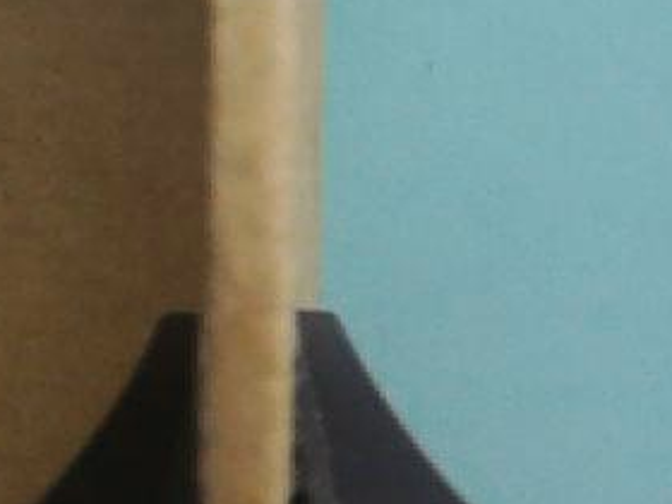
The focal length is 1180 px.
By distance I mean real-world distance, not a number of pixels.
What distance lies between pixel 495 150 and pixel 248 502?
1.354 feet

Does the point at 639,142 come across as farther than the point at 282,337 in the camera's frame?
Yes

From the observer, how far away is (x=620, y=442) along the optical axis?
458mm

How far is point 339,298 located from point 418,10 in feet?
0.428

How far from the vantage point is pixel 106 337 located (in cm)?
19.4

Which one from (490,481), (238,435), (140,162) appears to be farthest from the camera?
(490,481)

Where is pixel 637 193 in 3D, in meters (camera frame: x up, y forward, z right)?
(0.024, 0.485, 0.119)

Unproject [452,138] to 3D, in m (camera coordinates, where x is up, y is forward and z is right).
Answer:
(0.047, 0.489, 0.048)

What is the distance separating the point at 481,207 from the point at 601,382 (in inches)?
3.09

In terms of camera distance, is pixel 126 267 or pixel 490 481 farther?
pixel 490 481

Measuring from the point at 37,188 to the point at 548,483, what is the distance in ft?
1.006

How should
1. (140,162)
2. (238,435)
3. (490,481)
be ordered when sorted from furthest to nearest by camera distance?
(490,481) → (140,162) → (238,435)

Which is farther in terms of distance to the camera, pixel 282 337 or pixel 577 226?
pixel 577 226

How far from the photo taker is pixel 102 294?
0.192 metres

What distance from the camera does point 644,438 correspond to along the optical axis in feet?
1.507

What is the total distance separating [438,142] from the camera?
0.489m

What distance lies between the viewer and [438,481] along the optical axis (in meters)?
0.092

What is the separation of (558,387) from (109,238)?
30.2 cm

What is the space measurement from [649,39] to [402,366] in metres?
0.174

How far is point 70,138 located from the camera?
0.186 m

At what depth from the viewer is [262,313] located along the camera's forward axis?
0.085m

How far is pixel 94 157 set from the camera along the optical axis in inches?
7.34

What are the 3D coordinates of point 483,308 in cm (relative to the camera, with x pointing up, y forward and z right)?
(-2.1, 47.1, 5.6)
